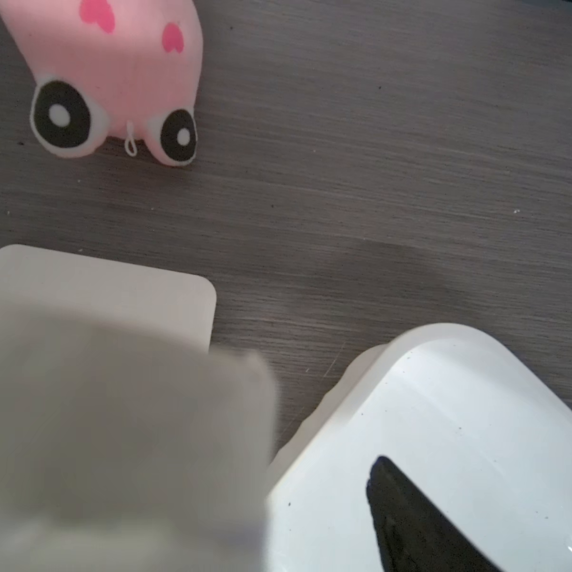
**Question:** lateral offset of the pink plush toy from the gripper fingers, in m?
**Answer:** left by 0.073

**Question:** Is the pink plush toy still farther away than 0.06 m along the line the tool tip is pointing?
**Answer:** yes

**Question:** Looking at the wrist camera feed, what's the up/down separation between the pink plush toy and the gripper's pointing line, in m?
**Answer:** up by 0.114

